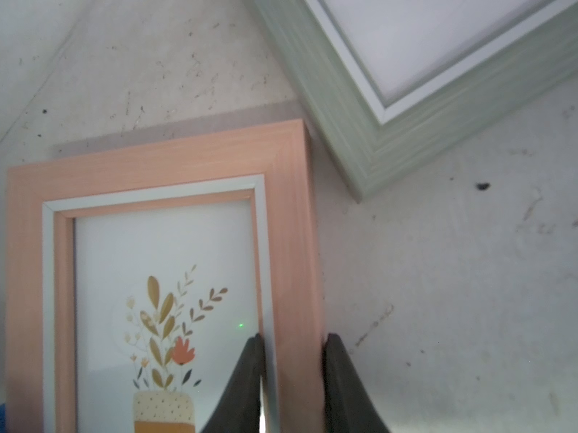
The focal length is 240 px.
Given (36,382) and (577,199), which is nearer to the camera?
(577,199)

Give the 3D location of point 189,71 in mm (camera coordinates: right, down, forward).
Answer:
(-49, -67, 120)

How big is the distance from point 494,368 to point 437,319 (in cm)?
2.4

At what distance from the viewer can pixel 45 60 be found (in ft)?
0.474

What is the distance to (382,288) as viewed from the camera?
97 millimetres

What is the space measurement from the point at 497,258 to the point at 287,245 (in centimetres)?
7.8

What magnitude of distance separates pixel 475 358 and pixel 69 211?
0.617ft

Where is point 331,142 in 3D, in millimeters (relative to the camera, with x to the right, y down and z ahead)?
(16, -27, 93)

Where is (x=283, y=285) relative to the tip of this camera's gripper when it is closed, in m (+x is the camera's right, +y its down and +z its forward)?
(-0.004, -0.024, 0.002)

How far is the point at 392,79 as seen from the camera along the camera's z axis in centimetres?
8.7

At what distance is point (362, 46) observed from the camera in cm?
9.0

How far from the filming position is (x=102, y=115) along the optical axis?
0.132 meters

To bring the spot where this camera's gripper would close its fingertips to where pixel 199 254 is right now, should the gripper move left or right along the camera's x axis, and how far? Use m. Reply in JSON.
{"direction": "left", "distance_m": 0.043}

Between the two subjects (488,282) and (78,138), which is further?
(78,138)

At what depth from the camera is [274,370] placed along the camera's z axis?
94mm

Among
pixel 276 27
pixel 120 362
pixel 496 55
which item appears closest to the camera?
pixel 496 55

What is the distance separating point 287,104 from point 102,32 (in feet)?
0.387

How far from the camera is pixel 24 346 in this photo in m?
0.118

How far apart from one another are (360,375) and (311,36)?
0.122 meters

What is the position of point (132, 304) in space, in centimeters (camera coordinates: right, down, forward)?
(-7.7, 4.0, 12.1)

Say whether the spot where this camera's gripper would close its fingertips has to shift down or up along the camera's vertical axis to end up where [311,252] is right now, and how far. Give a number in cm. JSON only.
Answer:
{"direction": "up", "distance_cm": 3.7}

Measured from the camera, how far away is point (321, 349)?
9.5cm

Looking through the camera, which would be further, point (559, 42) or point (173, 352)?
point (173, 352)

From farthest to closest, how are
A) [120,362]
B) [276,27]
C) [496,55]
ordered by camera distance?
1. [120,362]
2. [276,27]
3. [496,55]

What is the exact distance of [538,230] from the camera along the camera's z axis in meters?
0.085

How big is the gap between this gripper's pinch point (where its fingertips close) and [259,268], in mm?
33

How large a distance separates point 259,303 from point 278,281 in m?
0.011
